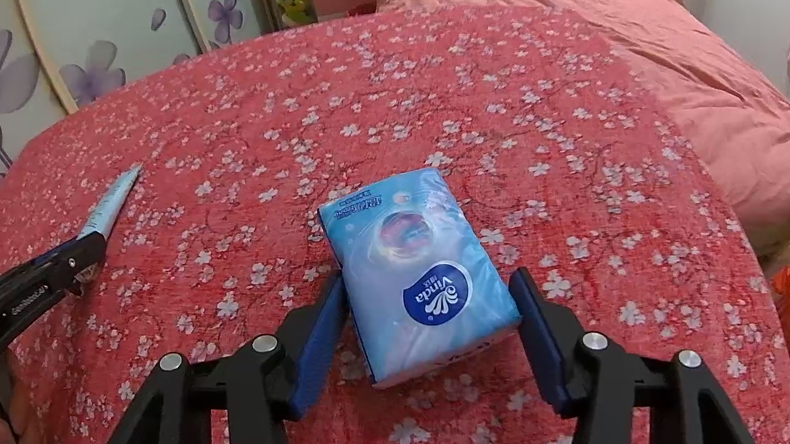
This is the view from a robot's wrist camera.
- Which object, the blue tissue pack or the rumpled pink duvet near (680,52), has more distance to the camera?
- the rumpled pink duvet
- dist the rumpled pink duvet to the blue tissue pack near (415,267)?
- approximately 1136 millimeters
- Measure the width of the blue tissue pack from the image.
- approximately 47 millimeters
